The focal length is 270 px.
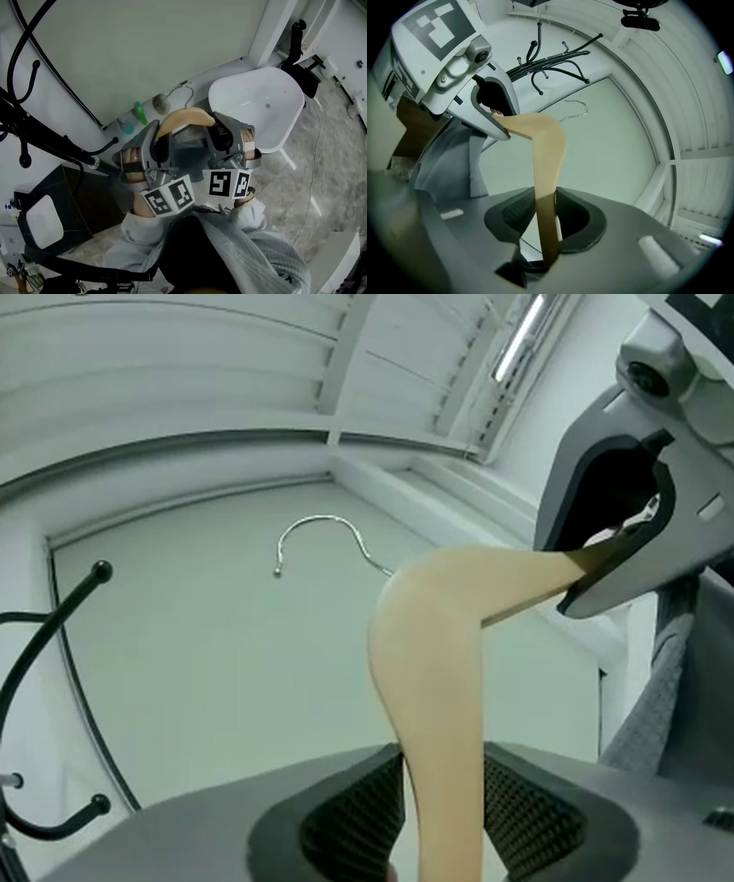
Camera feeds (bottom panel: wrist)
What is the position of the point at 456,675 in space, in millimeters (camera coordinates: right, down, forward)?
(33, 34, 95)

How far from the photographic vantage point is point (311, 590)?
3.236 feet

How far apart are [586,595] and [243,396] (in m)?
1.903

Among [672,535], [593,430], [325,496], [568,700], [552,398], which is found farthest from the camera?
[552,398]

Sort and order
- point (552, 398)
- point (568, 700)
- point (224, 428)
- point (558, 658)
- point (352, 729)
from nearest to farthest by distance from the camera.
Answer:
point (352, 729), point (568, 700), point (558, 658), point (224, 428), point (552, 398)

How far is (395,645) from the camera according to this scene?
10.5cm

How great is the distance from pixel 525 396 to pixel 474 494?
8.340 feet

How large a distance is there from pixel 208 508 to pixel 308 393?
109.6cm

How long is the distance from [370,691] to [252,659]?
13.08 inches

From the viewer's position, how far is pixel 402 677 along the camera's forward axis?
99 millimetres

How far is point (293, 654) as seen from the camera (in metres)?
0.765

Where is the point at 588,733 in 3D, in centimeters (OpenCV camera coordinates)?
(81.7, 55.6, 70.7)

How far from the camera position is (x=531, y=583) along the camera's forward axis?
0.117 m

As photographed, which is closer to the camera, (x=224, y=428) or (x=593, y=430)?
(x=593, y=430)

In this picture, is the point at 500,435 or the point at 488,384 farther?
the point at 500,435

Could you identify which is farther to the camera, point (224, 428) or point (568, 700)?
point (224, 428)

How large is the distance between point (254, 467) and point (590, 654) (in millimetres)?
2091

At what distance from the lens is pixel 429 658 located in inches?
3.97

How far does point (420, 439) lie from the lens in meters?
2.578

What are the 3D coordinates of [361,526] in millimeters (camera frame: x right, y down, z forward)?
(-33, -322, 1446)

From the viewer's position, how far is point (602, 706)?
83.7cm

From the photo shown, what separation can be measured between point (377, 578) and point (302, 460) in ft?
3.350

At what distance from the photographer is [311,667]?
747 mm
